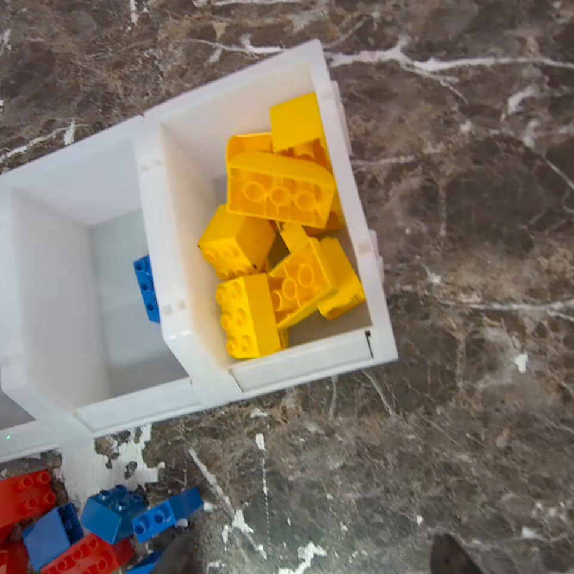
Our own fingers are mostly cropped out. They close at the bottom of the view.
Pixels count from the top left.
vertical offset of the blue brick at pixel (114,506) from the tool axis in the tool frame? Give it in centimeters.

The TCP, moving up or down in the end effector's frame to center on the blue brick at pixel (114,506), needs to go 15.0 cm down.

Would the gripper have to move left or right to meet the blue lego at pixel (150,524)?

Easy: left.

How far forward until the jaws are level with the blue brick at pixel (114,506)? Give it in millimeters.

144 mm.

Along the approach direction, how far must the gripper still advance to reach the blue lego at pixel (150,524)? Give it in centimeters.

About 12.5 cm along the axis.

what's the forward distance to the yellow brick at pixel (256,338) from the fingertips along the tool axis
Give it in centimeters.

Around 15.9 cm forward.

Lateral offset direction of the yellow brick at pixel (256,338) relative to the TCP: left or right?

Left!

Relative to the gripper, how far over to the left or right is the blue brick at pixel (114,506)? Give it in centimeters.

Approximately 14.4 cm to the left.

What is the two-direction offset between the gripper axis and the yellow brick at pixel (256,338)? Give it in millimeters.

The gripper should go 35 mm to the left and 28 mm down.

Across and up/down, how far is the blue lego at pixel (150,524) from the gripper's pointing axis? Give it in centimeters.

The in-plane displacement from the gripper axis to the blue lego at pixel (150,524) amounts to 11.0 cm to the left and 14.3 cm down.

